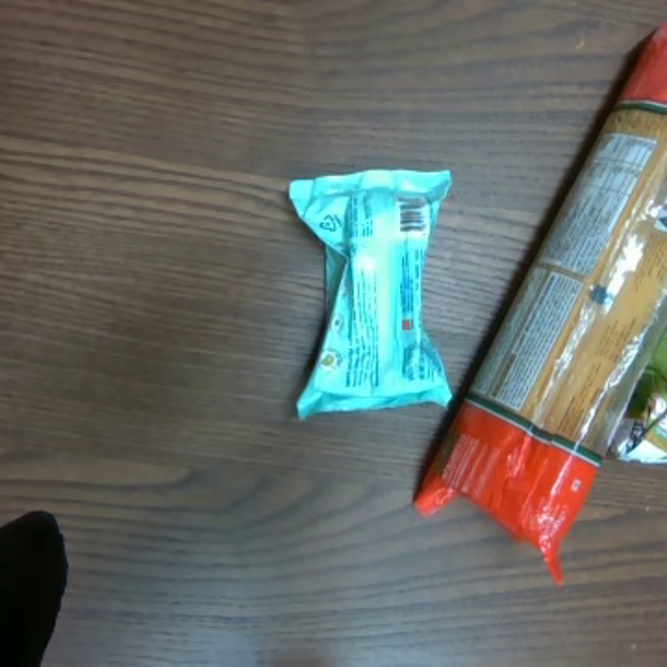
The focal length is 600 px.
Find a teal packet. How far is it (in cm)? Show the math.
Location: (371, 210)
Endpoints: (369, 171), (377, 408)
Size in pixels = √((377 - 369)² + (408 - 171)²) = 237 px
Actual size ≈ 12.4 cm
Distance = focal length · actual size / size in pixels = 600 · 12.4 / 237 = 31.4 cm
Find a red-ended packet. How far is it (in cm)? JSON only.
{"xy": [610, 275], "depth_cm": 30.4}
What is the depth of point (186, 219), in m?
0.324
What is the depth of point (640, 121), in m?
0.317
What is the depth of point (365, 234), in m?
0.301
